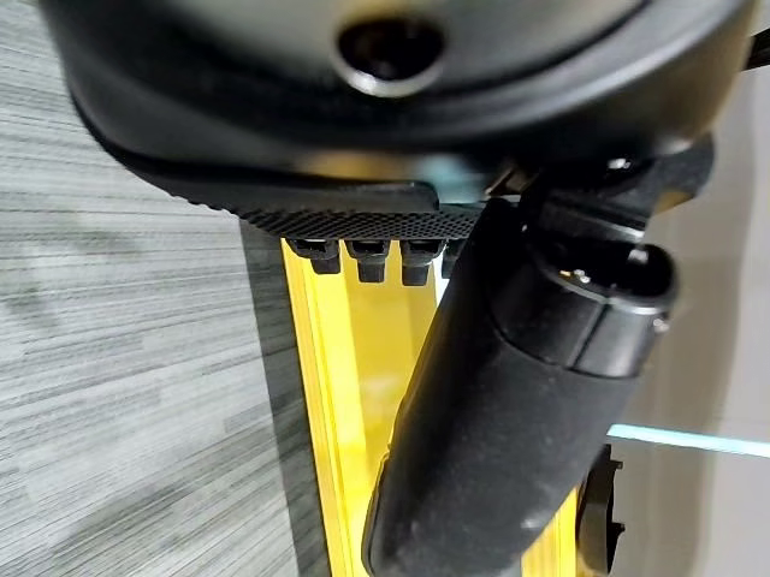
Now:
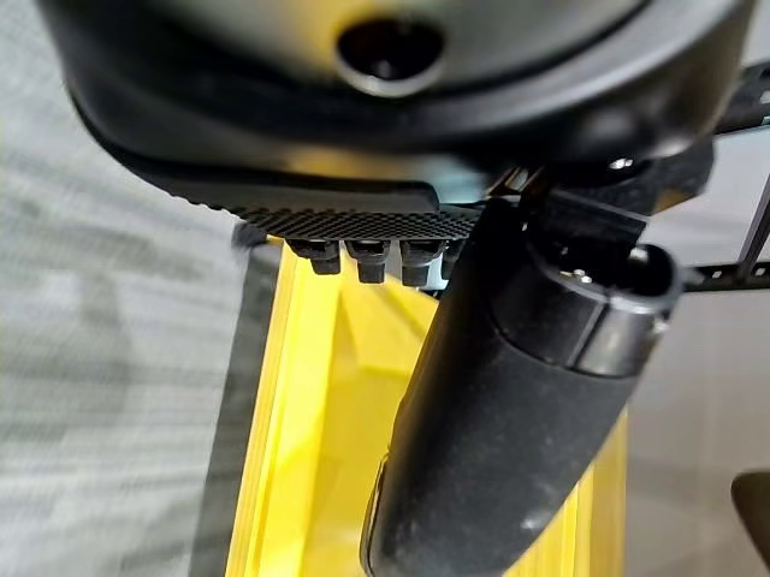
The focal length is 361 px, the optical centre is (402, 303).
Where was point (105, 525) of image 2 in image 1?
[197, 396]
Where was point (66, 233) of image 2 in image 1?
[54, 159]
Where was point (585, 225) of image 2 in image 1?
on the gripper
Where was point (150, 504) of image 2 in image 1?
[224, 375]
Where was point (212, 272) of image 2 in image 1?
hidden
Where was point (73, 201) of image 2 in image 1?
[46, 124]
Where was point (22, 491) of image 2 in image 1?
[123, 385]
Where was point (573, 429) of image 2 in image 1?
on the gripper
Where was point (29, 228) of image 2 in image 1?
[20, 162]
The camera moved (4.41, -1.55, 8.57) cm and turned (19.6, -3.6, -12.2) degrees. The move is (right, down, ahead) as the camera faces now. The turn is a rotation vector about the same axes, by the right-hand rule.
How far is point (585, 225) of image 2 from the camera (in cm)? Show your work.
Match in image 1: it moves with the camera, so can't triangulate
Depth ≈ 5.6 cm
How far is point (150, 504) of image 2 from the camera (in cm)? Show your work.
Match in image 1: (224, 375)
Lens distortion: small
Without the rotation = (224, 375) rotated by (-19.6, 3.6, 12.2) degrees = (207, 470)
Parallax in x = 207 - 150 = 57 px
Pixels from centre = 207 - 402 = -195 px
Depth = (focal length · move right - pixels from centre · move ahead) / parallax = (361 · 4.41 - (-195) · 8.57) / 57 = (1592.01 - (-1671.15)) / 57 = 3263.16 / 57 = 57.2 cm
